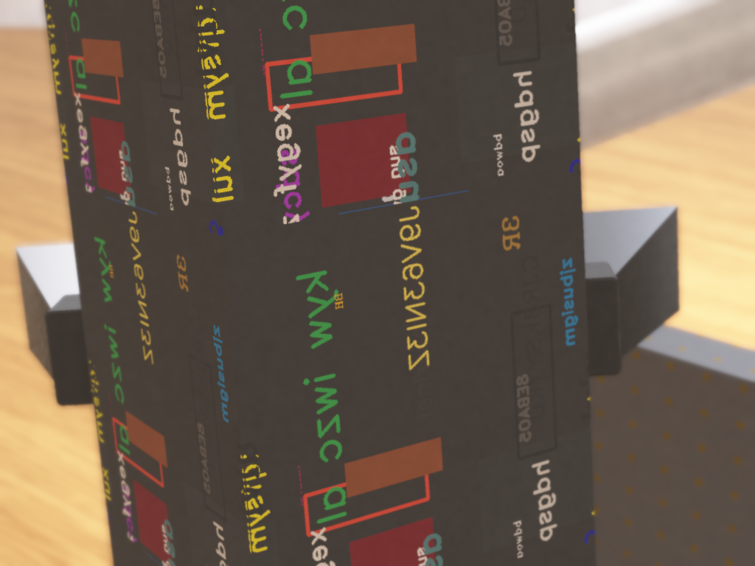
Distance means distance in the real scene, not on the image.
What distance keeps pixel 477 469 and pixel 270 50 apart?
80mm

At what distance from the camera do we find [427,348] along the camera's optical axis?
23.4cm

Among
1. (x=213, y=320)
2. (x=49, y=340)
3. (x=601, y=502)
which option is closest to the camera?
(x=213, y=320)

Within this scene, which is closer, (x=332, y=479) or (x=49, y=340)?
(x=332, y=479)

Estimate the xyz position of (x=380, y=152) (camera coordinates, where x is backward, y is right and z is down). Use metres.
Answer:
(-0.223, 0.000, -0.020)

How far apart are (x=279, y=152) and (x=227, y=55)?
0.017 metres

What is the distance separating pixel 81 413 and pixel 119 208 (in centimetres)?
197.9

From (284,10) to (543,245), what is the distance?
6.2 centimetres

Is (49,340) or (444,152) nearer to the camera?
(444,152)

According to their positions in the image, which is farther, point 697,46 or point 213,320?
point 697,46

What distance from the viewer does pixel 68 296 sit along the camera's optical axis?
29.4cm

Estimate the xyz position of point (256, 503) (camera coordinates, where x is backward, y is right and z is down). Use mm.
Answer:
(-222, -19, 34)

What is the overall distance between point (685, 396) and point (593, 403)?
37 mm

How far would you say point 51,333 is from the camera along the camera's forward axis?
28.4 centimetres

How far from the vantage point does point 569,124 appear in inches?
9.48

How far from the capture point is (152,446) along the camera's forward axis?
254 mm

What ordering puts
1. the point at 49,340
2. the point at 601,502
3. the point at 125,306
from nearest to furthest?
the point at 125,306 < the point at 49,340 < the point at 601,502

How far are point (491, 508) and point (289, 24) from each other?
0.297 ft

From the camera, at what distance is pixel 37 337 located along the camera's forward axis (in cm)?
32.1

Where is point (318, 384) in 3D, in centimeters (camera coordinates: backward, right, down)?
(-22.4, -0.9, 1.6)

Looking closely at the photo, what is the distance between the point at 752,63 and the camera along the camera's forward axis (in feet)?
1.706

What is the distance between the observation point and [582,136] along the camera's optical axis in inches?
19.73

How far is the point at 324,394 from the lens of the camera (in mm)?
225
